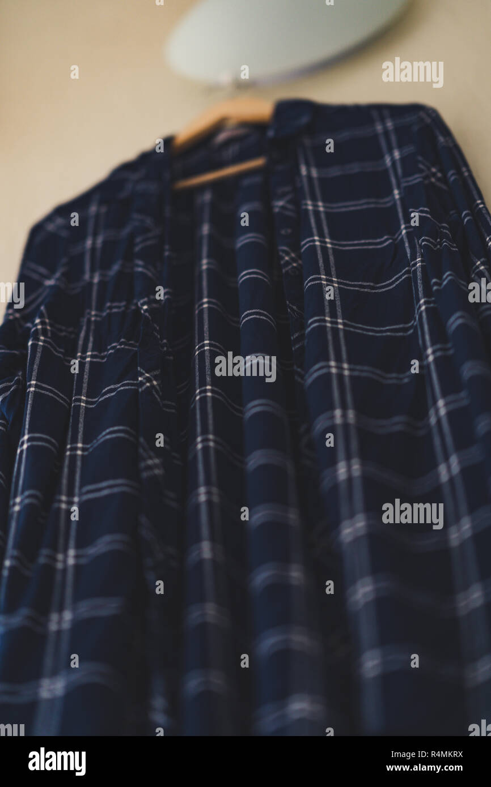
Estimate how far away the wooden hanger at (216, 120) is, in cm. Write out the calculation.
Endpoints: (172, 143), (273, 112)
True size ≈ 20.1 cm
Size in the image = √((273 - 172)² + (143 - 112)²) = 106 px
Focal length ≈ 630 px
Distance from the camera = focal length × true size / size in the image = 630 × 20.1 / 106 = 119.5 cm
